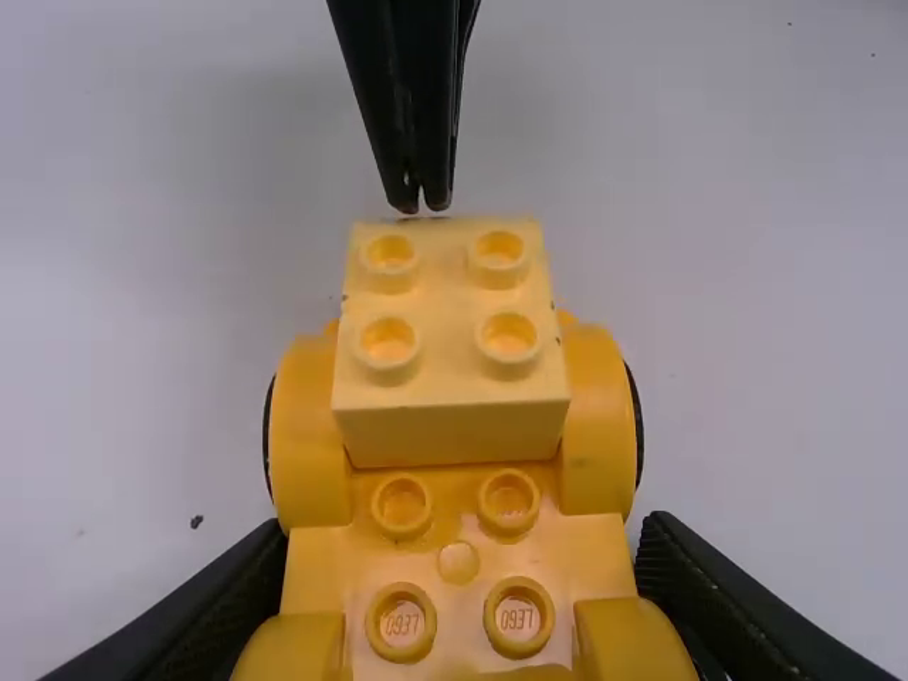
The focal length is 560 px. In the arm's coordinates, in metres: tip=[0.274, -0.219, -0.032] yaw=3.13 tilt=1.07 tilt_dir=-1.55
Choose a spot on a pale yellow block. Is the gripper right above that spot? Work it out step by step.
Pale yellow block: at (451, 327)
Spot straight below the gripper: (469, 546)
Error right in the picture ≈ 0.000 m
Error up in the picture ≈ 0.021 m
Picture right, in the arm's axes = (cos(yaw), sin(yaw)) = (cos(3.13), sin(3.13)) = (-1.000, 0.012)
Picture up, in the arm's axes = (-sin(yaw), cos(yaw)) = (-0.012, -1.000)
Move = error right * picture right + error up * picture up = 0.000 * (-1.000, 0.012) + 0.021 * (-0.012, -1.000) = (0.000, -0.021) m
New position = tip + move = (0.274, -0.219) + (0.000, -0.021) = (0.274, -0.240) m
Length of the move = sqrt(0.000^2 + (-0.021)^2) = 0.021 m
Lined up (within 0.02 m)? 0.021 >= 0.02, so no
